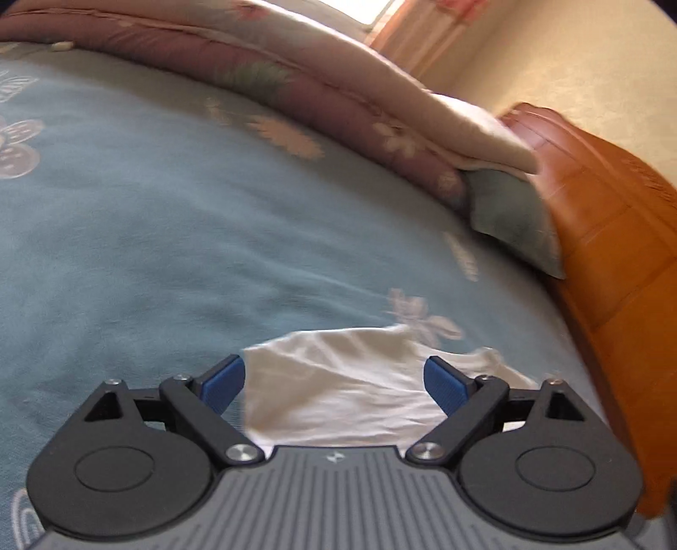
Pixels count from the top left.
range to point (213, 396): 10.6 cm
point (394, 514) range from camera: 4.3 cm
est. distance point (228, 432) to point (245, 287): 18.5 cm
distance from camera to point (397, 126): 68.2 cm
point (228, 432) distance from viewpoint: 6.8 cm
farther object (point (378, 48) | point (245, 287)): point (378, 48)
